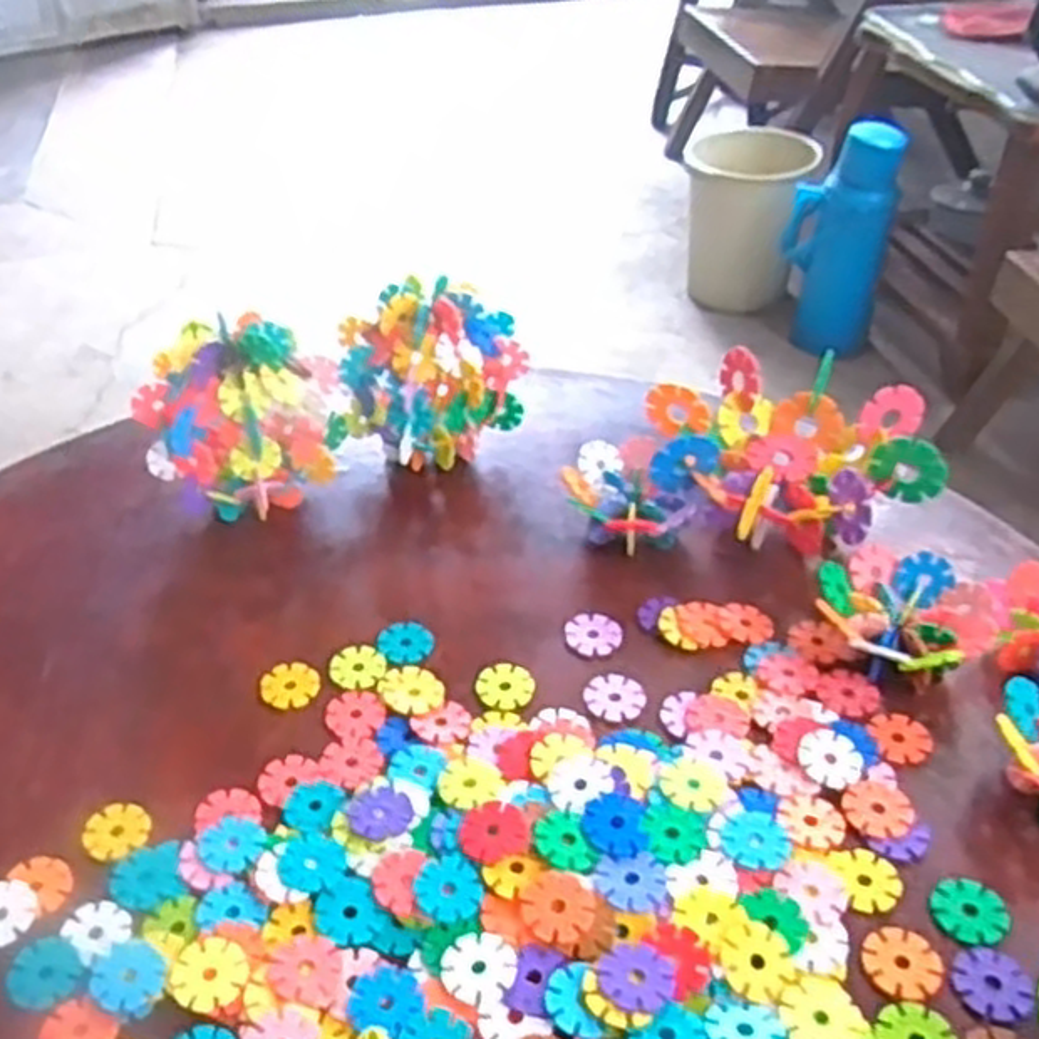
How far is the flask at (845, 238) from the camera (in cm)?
174.7
